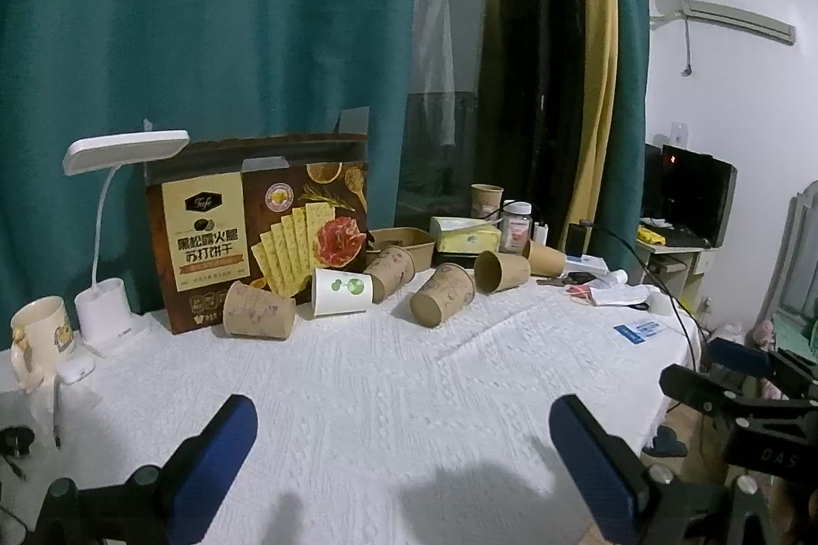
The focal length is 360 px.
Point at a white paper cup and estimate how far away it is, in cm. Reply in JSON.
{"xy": [336, 290], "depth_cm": 49.8}
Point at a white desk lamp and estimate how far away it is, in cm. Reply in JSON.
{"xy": [106, 319], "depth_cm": 38.3}
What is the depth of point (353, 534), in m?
0.226
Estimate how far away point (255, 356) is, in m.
0.423
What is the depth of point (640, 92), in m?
0.879
